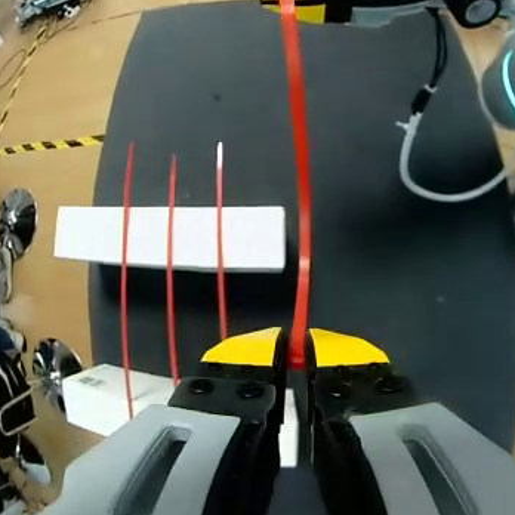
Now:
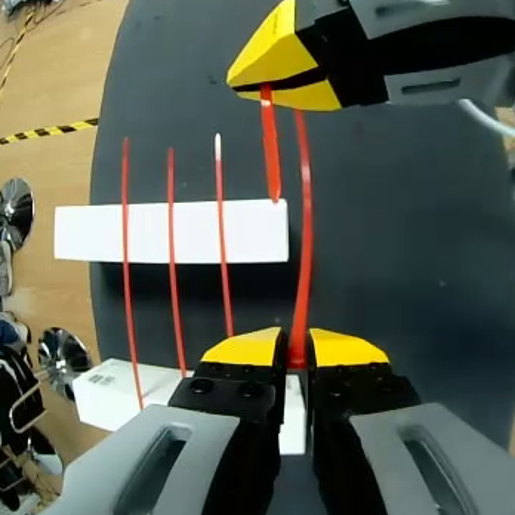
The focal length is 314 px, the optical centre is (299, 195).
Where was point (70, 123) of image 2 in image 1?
[77, 137]
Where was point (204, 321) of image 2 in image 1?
[199, 331]
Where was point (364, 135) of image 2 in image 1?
[363, 152]
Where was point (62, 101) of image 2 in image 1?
[71, 115]
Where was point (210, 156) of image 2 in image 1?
[212, 163]
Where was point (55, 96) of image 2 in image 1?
[63, 110]
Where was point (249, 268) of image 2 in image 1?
[244, 278]
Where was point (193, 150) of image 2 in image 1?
[195, 159]
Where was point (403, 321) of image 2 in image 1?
[400, 337]
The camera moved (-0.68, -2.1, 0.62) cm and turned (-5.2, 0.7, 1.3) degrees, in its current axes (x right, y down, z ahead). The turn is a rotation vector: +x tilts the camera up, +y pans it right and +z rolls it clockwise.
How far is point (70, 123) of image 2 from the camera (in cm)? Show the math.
Match in image 1: (77, 137)
Lens distortion: too large to triangulate
Depth by eye ≈ 121.6 cm
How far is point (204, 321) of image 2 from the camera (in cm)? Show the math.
Match in image 1: (199, 331)
Lens distortion: too large to triangulate
Depth by eye ≈ 38.5 cm
